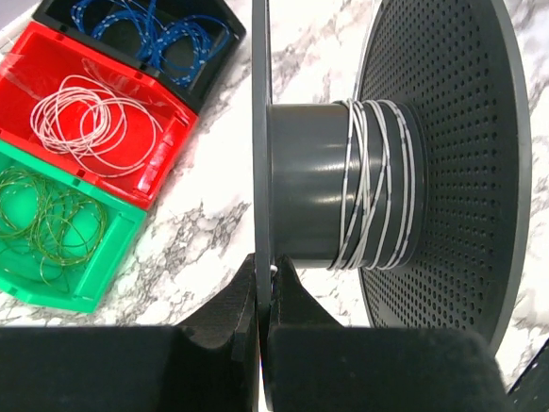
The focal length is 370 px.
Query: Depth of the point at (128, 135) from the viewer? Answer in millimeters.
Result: It's 444 mm away.
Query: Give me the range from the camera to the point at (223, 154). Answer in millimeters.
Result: About 449 mm from the camera.
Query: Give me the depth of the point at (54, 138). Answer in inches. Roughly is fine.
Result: Depth: 17 in.
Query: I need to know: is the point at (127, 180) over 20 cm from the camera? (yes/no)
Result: yes
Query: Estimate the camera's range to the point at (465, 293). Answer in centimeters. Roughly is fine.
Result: 12 cm.
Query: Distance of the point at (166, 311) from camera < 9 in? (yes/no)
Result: no
